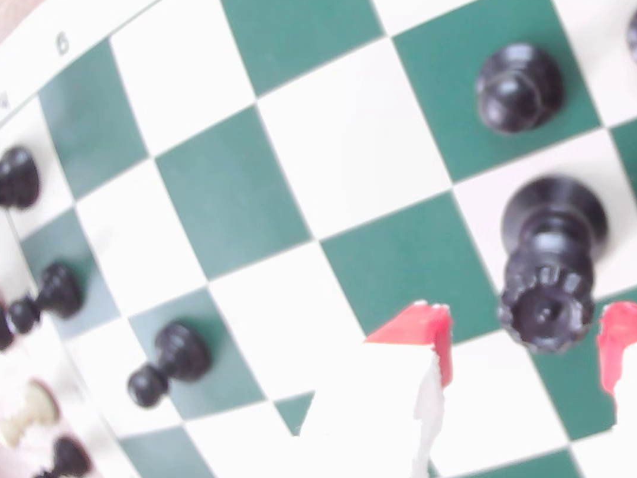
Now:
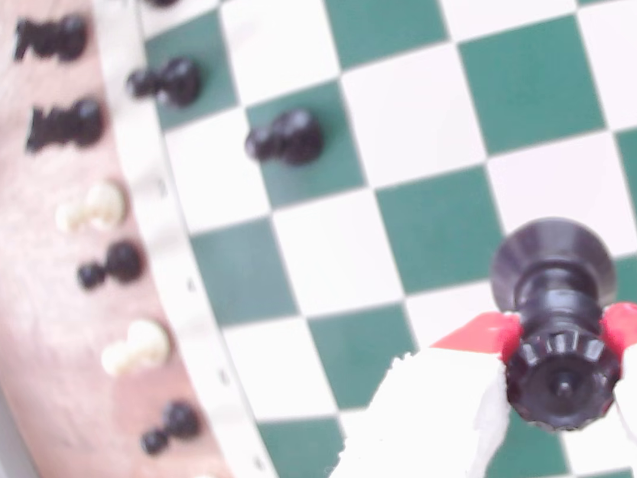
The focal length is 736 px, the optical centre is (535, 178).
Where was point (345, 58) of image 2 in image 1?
[209, 267]
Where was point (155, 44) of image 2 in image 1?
[30, 246]
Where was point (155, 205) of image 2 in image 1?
[78, 408]
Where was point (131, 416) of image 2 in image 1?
out of view
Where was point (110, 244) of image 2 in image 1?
[48, 436]
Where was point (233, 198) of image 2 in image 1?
hidden
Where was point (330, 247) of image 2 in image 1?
[244, 448]
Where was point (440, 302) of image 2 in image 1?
out of view
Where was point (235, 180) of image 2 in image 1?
hidden
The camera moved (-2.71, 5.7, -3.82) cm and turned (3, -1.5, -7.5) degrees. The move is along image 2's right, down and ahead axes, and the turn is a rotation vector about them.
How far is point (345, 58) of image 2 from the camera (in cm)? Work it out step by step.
In image 1: (209, 267)
Lens distortion: too large to triangulate
Depth ~ 21.5 cm
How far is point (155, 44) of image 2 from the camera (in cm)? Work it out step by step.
In image 1: (30, 246)
Lens distortion: too large to triangulate
Depth ~ 22.1 cm
